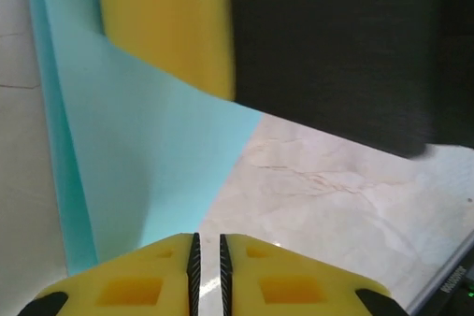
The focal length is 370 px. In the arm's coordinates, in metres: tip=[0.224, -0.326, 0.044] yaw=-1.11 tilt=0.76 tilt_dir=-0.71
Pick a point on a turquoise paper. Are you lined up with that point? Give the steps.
Turquoise paper: at (147, 149)
Where the gripper would land, going straight down: (155, 218)
Error right in the image ≈ -0.002 m
Error up in the image ≈ 0.023 m
Image right, in the arm's axes = (cos(yaw), sin(yaw)) = (cos(-1.11), sin(-1.11)) = (0.445, -0.896)
Image up, in the arm's axes = (-sin(yaw), cos(yaw)) = (0.896, 0.445)
Move = error right × image right + error up × image up = -0.002 × (0.445, -0.896) + 0.023 × (0.896, 0.445) = (0.020, 0.012) m
New position = tip + move = (0.224, -0.326) + (0.020, 0.012) = (0.244, -0.314) m
Distance to move = √(0.020² + 0.012²) = 0.023 m
Lined up (within 0.02 m)? 0.023 ≥ 0.02, so no
